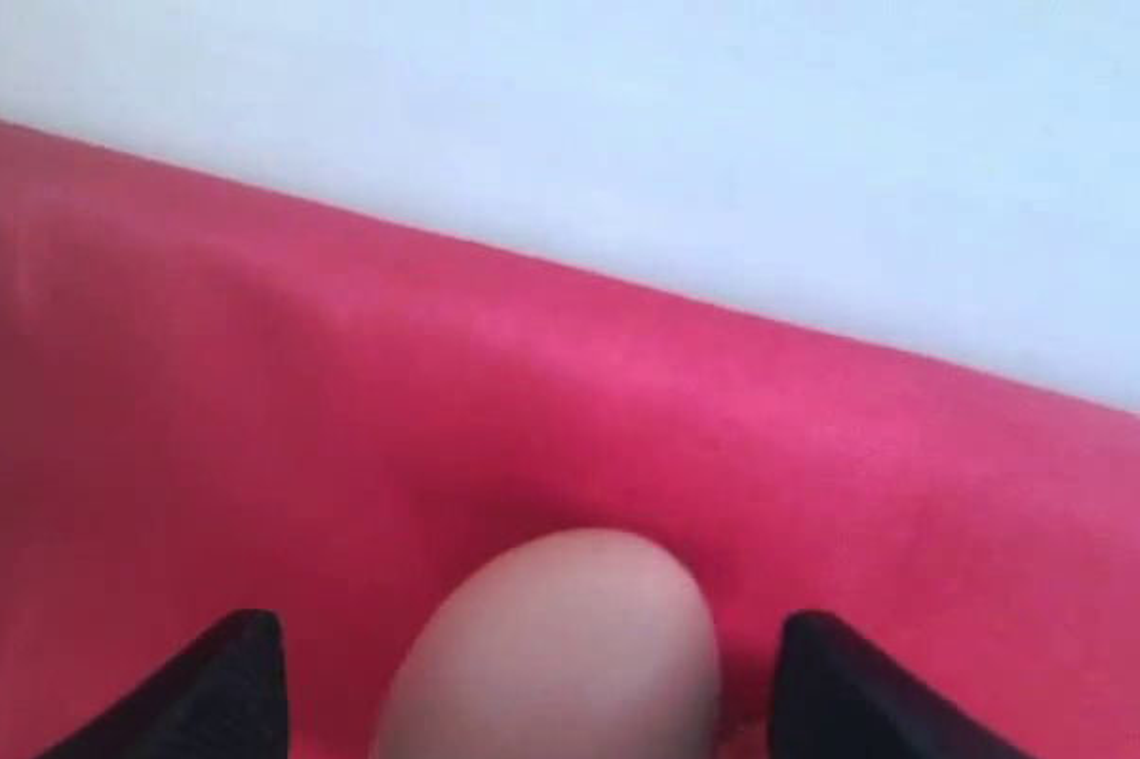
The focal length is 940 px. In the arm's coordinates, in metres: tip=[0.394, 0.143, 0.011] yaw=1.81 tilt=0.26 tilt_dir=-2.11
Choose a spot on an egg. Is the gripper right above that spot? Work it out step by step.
Egg: at (547, 714)
Where the gripper would land: (538, 683)
Gap right in the image ~ 0.003 m
Gap up in the image ~ 0.003 m
Image right, in the arm's axes = (cos(yaw), sin(yaw)) = (cos(1.81), sin(1.81)) = (-0.237, 0.972)
Image up, in the arm's axes = (-sin(yaw), cos(yaw)) = (-0.972, -0.237)
Move = gap right * image right + gap up * image up = 0.003 * (-0.237, 0.972) + 0.003 * (-0.972, -0.237) = (-0.004, 0.002) m
Target = tip + move = (0.394, 0.143) + (-0.004, 0.002) = (0.390, 0.145) m
Length of the move = sqrt((-0.004)**2 + 0.002**2) = 0.004 m
Lined up (within 0.02 m)? 0.004 < 0.02, so yes
